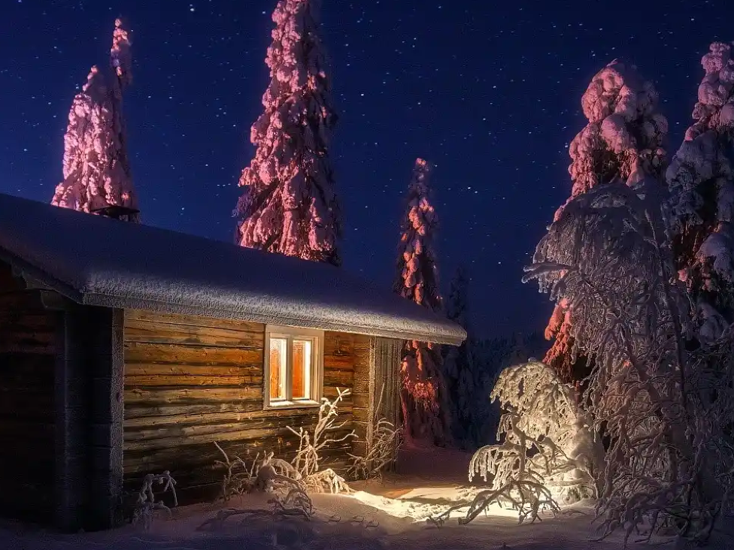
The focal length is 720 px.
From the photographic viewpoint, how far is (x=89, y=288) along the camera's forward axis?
740 centimetres

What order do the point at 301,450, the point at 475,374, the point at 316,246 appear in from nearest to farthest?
the point at 301,450 → the point at 316,246 → the point at 475,374

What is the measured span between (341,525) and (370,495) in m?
2.80

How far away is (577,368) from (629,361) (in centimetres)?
1175

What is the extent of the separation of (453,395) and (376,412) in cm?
1835

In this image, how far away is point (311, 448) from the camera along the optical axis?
11.2m

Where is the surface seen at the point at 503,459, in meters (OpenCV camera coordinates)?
(1.89, 2.60, 10.13)

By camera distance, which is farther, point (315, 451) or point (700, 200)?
point (700, 200)

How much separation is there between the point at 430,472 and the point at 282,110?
1233cm

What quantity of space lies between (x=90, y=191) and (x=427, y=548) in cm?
2161

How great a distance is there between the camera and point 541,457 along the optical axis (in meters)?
10.7

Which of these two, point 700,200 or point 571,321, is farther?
point 700,200

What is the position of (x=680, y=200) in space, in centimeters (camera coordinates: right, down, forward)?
(760, -176, 1837)

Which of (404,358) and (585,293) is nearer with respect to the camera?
(585,293)

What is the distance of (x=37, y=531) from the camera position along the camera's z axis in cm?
814

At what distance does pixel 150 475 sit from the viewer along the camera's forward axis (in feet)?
28.7

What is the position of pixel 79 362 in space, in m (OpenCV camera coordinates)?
(-3.49, 1.06, 8.45)

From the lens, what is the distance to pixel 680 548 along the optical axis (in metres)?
6.91

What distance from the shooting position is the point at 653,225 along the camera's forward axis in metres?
7.52

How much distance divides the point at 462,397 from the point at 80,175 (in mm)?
18008

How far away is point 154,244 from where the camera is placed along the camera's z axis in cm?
1022

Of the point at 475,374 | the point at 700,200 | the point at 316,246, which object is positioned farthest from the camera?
the point at 475,374

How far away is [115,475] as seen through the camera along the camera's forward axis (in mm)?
8361
